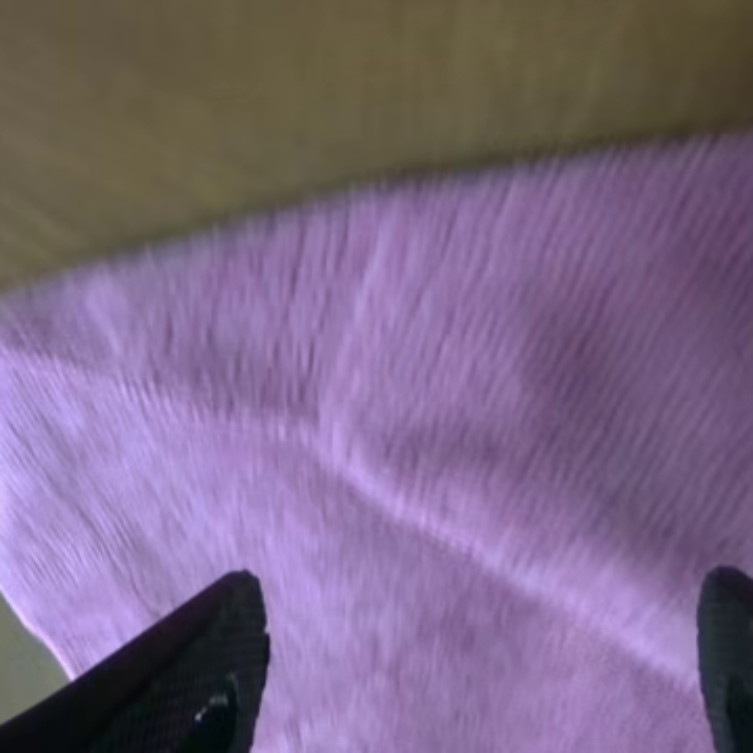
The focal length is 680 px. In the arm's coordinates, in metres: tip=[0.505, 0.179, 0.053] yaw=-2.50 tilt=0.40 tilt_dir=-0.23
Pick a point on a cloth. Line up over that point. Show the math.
Cloth: at (475, 398)
Spot straight below the gripper: (544, 498)
Gap right in the image ≈ -0.016 m
Gap up in the image ≈ 0.022 m
Image right, in the arm's axes = (cos(yaw), sin(yaw)) = (cos(-2.50), sin(-2.50)) = (-0.801, -0.598)
Image up, in the arm's axes = (-sin(yaw), cos(yaw)) = (0.598, -0.801)
Move = gap right × image right + gap up × image up = -0.016 × (-0.801, -0.598) + 0.022 × (0.598, -0.801) = (0.026, -0.008) m
Target = tip + move = (0.505, 0.179) + (0.026, -0.008) = (0.531, 0.171) m
Length of the move = √(0.026² + (-0.008)²) = 0.027 m
Lined up already (within 0.02 m)? 0.027 ≥ 0.02, so no
